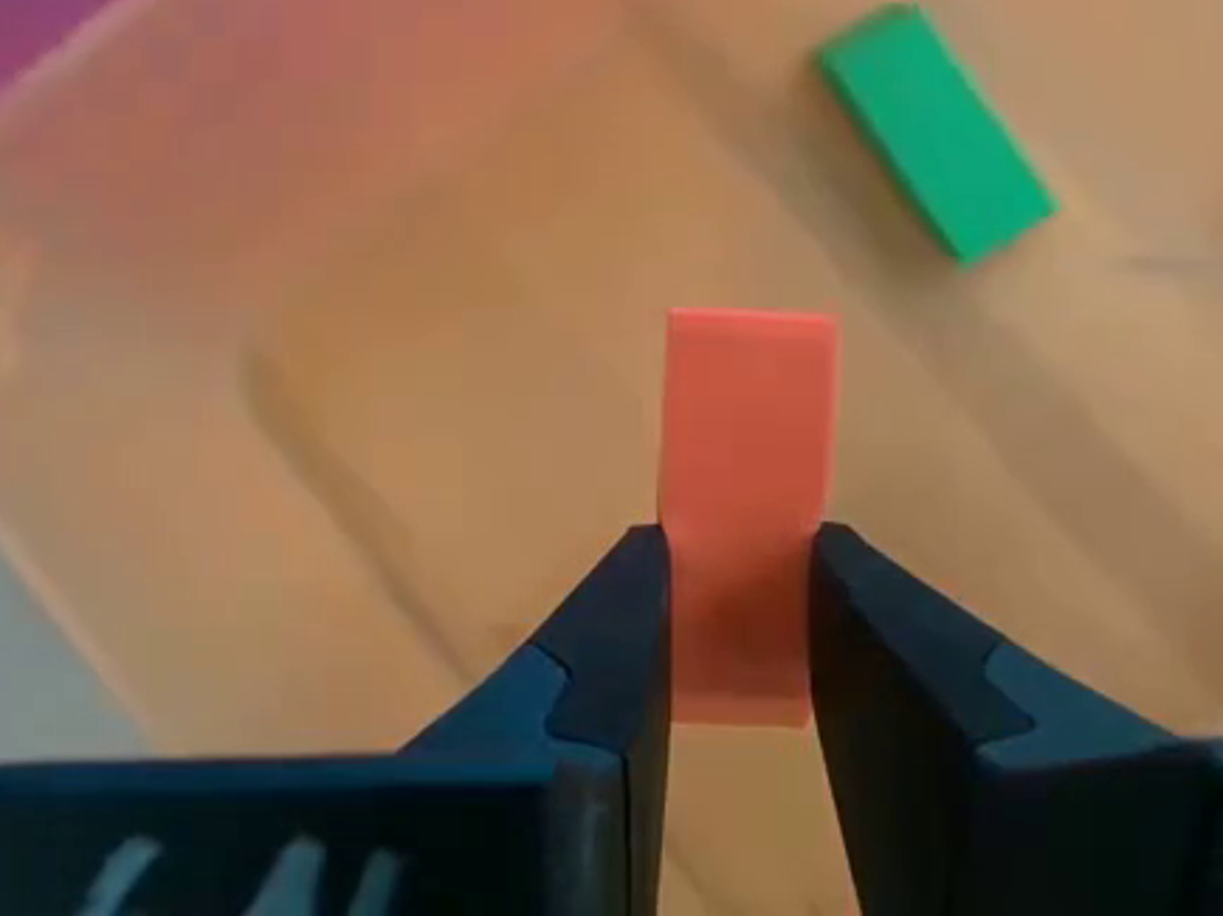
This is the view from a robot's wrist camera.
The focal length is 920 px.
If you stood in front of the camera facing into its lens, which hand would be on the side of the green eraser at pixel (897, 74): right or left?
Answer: left
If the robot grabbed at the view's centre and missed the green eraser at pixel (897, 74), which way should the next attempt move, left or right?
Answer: right
